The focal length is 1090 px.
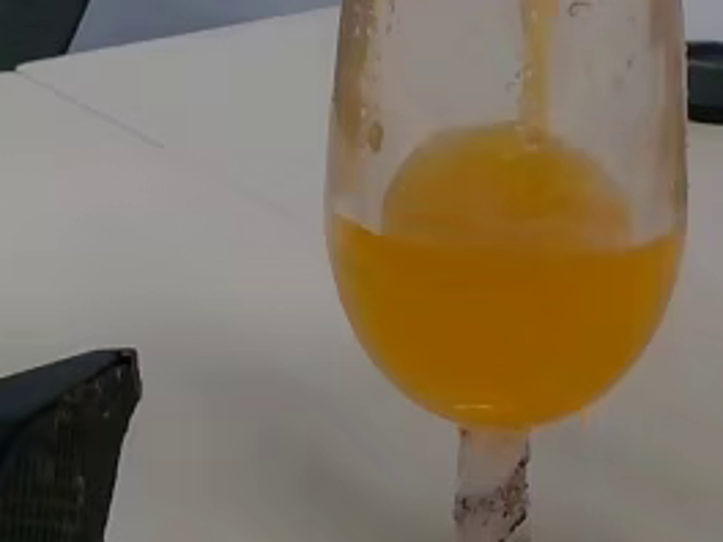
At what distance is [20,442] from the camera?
76 millimetres

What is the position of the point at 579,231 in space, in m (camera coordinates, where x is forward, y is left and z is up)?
(0.188, -0.038, 0.007)

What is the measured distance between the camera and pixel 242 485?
331 millimetres

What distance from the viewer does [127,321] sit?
1.385ft

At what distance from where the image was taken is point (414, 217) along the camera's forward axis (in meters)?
0.190

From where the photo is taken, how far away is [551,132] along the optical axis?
0.182 meters

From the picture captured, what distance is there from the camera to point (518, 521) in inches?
9.31

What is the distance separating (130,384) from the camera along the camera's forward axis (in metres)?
0.104

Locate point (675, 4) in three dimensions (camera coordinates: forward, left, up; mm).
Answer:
(185, -54, 46)

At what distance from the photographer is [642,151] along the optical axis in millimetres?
190

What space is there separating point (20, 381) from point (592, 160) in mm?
121

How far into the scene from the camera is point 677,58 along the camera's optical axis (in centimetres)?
19.1

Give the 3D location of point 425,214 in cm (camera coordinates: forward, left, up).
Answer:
(18.8, -1.1, 1.0)
